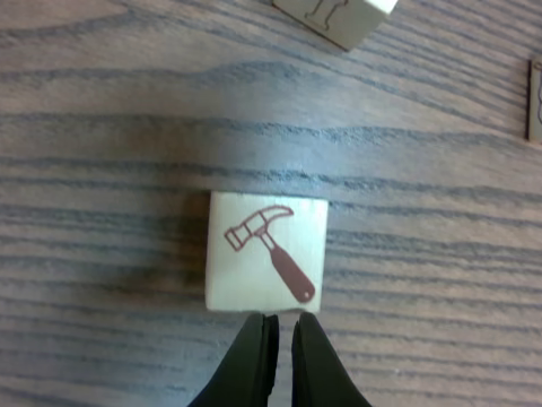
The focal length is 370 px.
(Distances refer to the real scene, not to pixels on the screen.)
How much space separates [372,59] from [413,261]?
7.3 centimetres

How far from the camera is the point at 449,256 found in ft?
0.442

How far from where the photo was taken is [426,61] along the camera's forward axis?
130 mm

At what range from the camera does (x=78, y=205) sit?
116mm

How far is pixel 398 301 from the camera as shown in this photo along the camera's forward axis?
0.435ft

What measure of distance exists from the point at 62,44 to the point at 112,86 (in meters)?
0.019

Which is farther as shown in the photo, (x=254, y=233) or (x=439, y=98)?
(x=439, y=98)

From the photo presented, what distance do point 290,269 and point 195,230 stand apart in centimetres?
4.1

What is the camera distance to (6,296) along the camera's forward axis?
11.4 cm

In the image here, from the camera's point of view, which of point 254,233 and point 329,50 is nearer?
point 254,233

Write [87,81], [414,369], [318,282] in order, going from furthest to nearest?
[414,369] > [87,81] > [318,282]

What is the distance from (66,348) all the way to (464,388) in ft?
0.470

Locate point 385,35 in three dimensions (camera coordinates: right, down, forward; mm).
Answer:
(40, -59, 128)

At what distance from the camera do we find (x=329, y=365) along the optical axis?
0.219 ft

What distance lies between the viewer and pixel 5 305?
114mm

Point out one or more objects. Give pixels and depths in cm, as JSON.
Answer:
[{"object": "hammer-print cube", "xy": [265, 251], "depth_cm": 9.4}]

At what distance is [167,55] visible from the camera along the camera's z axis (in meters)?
0.118

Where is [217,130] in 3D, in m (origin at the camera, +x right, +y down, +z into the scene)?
(-0.018, -0.024, 0.121)
